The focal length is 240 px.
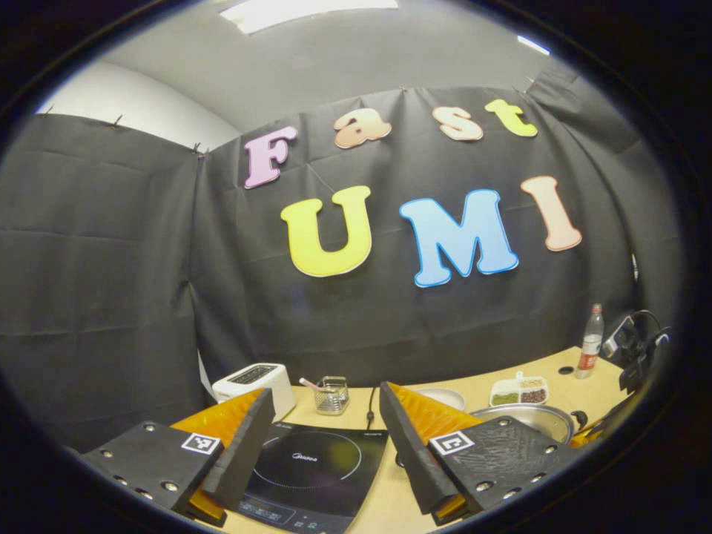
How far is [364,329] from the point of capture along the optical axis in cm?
80.6

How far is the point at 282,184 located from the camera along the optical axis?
3.132 feet

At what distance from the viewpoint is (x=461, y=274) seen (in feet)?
2.511

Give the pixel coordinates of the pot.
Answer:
[532, 419]

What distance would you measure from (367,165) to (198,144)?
1.316 meters

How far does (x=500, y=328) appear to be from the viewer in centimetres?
70.7

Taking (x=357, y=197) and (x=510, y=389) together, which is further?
(x=357, y=197)

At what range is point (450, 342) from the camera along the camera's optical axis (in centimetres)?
74.4

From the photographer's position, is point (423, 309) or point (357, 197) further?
point (357, 197)

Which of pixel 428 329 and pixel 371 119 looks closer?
pixel 428 329

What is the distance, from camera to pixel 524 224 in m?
0.729

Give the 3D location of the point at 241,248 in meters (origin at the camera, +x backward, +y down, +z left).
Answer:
(-0.932, -0.095, 0.490)

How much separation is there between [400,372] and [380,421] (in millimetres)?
270

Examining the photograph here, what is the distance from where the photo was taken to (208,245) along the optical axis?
3.167ft

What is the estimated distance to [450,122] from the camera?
2.817ft

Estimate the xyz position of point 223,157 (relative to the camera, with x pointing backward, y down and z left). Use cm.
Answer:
(-108.9, -73.9, 74.7)

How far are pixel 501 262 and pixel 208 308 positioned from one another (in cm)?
122.2

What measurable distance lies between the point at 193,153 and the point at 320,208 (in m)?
1.127

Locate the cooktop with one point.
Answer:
(305, 463)
